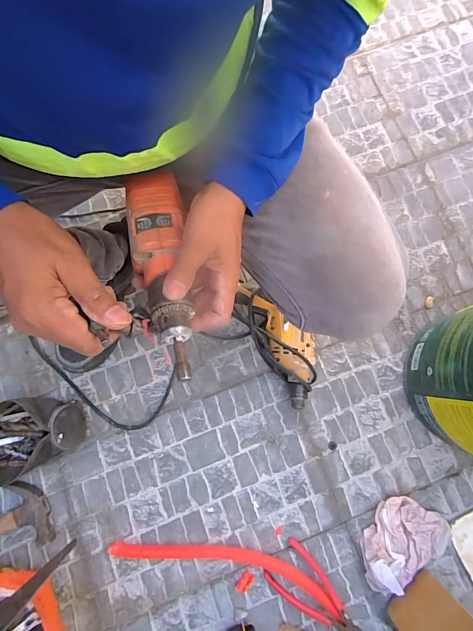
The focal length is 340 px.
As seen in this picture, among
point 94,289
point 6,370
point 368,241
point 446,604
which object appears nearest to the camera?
point 94,289

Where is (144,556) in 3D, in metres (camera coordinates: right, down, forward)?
(-0.163, 0.426, 0.603)

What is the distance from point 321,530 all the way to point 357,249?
527 mm

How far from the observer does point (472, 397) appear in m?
0.453

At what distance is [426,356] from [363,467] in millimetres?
238

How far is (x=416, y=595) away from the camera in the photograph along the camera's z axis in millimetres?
556

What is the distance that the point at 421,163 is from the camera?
0.757 m

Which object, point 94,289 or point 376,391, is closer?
point 94,289

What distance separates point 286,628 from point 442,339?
1.822 feet

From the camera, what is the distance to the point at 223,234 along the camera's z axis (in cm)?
30.6

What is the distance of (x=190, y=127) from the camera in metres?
0.295

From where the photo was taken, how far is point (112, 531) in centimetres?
60.8

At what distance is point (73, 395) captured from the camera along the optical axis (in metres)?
0.653

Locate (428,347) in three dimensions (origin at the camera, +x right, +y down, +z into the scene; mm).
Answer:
(333, 55, 591)

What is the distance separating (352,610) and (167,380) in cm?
52.1

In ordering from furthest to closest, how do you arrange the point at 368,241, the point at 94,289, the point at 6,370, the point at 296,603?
1. the point at 6,370
2. the point at 296,603
3. the point at 368,241
4. the point at 94,289

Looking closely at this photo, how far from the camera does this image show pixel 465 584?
1.986 feet

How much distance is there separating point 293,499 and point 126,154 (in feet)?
2.010

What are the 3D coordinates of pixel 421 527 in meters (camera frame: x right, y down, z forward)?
(0.324, 0.371, 0.597)

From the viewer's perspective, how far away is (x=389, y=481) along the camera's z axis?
2.080 feet

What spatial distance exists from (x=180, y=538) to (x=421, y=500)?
44.4 centimetres

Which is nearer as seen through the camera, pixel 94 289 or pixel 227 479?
pixel 94 289
